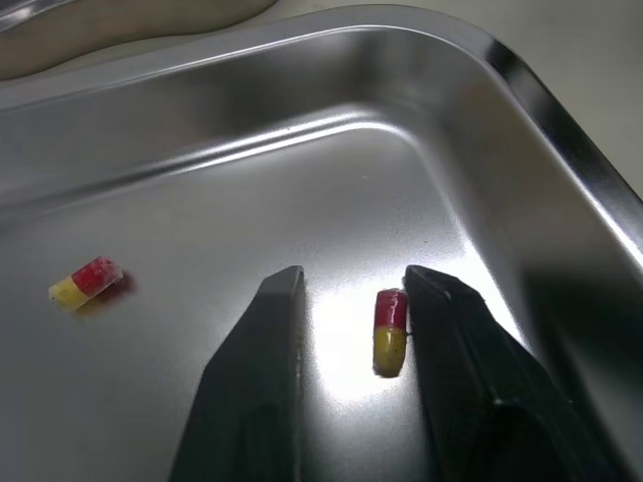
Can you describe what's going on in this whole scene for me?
A shiny metal tray with raised edges fills most of the view, and two small red and yellow capsules lie in it. Two dark gripper fingers reach in from the bottom, with one of the capsules between them. Part of another metal item shows in the top left corner.

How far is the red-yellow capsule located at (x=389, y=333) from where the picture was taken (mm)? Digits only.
94

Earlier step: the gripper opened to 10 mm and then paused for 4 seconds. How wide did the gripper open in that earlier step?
The gripper opened to 10 mm.

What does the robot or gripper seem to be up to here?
It seems to be picking up a small capsule.

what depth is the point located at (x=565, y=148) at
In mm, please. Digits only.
92

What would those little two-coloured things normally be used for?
Holding a dose of medicine

